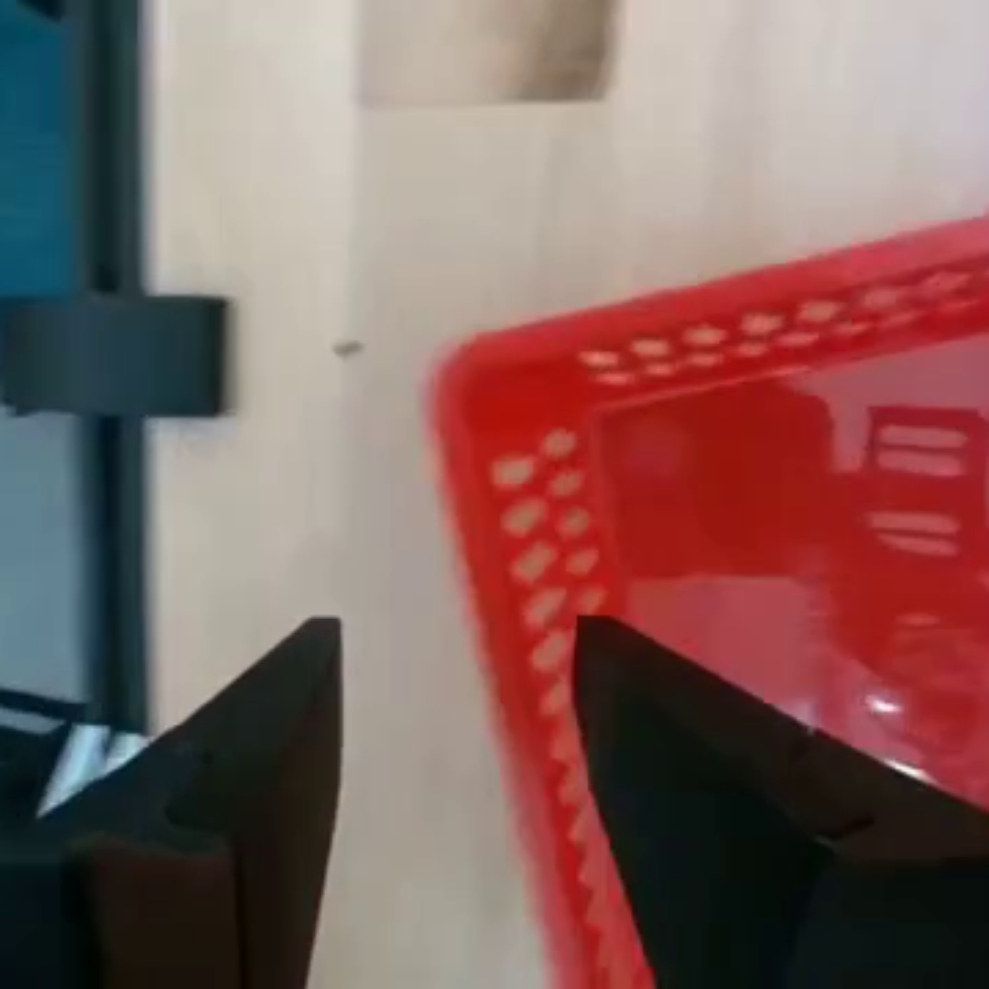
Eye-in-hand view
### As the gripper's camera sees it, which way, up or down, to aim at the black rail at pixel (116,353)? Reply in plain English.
In my own camera frame, to point at the black rail at pixel (116,353) I have to go up.

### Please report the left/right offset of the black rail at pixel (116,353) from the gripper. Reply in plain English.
The left/right gap between the gripper fingers and the black rail at pixel (116,353) measures 6.4 cm left.

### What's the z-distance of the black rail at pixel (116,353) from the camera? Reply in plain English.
The picture puts the black rail at pixel (116,353) at a depth of 18.8 cm.

